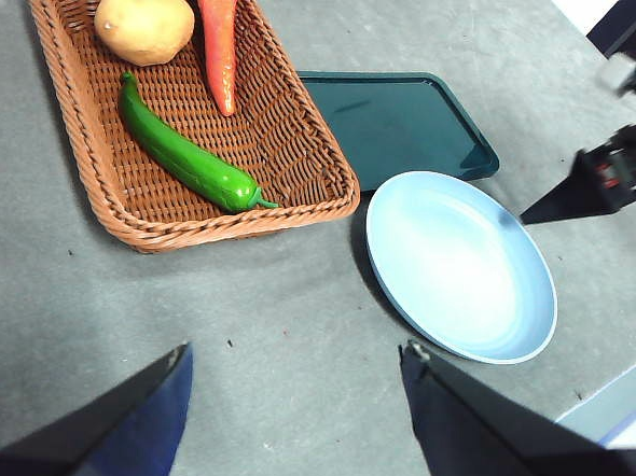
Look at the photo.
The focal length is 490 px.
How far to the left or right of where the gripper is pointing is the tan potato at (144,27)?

121 millimeters to the left

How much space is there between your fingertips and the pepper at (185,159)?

264 millimeters

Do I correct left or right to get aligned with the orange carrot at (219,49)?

Left

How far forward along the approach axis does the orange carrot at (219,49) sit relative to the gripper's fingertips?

349 millimeters

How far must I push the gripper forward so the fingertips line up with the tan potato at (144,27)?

310 millimeters

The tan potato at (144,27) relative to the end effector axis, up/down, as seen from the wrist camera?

107 millimeters up

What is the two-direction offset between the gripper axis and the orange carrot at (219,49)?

69 millimeters to the left / 94 millimeters up

